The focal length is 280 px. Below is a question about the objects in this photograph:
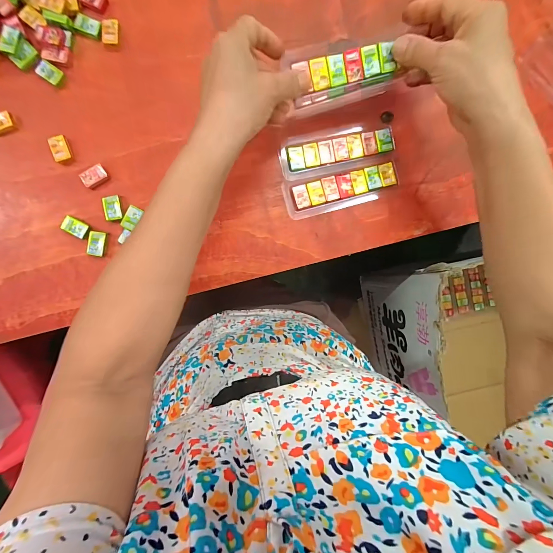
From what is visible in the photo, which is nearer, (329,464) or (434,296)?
(329,464)

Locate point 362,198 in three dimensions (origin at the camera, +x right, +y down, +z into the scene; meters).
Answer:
(0.099, -0.090, 0.321)

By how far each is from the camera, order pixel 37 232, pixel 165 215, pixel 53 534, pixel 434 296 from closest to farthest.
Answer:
pixel 53 534 < pixel 165 215 < pixel 37 232 < pixel 434 296

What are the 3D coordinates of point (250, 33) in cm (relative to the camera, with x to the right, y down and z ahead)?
(-2.1, -20.0, 22.8)

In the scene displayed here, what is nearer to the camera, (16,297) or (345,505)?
(345,505)

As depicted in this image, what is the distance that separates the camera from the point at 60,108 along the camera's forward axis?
0.31 metres

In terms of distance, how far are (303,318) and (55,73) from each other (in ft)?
1.34

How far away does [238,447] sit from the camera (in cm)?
20.2

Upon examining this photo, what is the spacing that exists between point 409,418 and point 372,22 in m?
0.41

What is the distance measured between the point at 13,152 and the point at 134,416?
1.047ft

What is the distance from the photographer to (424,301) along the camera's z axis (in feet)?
1.36

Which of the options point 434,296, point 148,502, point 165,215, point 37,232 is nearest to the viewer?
point 148,502

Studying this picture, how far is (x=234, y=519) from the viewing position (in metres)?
0.15

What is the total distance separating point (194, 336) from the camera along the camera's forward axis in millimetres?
386

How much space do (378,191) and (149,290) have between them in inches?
10.41

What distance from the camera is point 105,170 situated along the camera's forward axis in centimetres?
30.6

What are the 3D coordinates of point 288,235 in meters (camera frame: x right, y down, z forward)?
(0.014, -0.048, 0.322)

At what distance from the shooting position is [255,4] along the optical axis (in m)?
0.32

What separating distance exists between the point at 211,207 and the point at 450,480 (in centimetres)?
24.4

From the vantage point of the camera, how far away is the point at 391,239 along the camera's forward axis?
325 mm

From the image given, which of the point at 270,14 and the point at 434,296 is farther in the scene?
the point at 434,296

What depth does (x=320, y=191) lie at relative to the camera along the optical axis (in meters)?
0.32

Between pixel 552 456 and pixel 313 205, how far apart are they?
272 millimetres
